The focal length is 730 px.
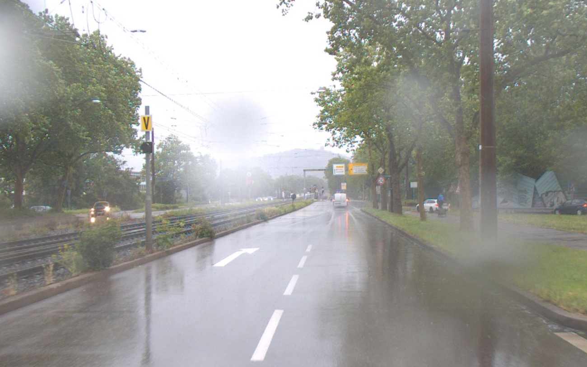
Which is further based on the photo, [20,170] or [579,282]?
[20,170]

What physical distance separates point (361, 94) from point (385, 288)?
19.2 meters

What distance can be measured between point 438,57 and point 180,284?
51.9 feet

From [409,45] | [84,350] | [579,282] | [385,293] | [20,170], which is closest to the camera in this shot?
[84,350]

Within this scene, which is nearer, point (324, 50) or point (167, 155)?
point (167, 155)

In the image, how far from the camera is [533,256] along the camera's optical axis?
1549 centimetres

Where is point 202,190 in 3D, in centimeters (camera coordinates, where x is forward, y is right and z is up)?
(1904, -237, -17)

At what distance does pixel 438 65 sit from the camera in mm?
26756

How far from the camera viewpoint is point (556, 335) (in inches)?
331

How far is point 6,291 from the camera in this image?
1125 cm

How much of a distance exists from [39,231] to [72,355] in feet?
83.0

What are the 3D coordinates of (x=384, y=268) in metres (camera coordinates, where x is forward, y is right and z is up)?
(59.68, 7.53, -6.68)

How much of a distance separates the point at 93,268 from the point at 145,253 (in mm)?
2910

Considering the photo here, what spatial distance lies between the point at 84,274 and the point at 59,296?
2.16 m

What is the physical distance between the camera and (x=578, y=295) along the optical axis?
9.06 m

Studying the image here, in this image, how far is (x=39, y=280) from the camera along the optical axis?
1330 centimetres

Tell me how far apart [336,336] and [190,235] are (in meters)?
15.0

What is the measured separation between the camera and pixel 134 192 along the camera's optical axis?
737 inches

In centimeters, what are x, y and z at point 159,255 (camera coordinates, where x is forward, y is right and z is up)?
(1786, -325, -166)

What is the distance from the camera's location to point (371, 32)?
28.8 metres

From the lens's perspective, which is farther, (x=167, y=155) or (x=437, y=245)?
(x=437, y=245)

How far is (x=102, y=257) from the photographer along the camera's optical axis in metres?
13.7

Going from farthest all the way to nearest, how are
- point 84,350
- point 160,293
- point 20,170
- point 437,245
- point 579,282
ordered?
point 20,170 → point 437,245 → point 160,293 → point 579,282 → point 84,350
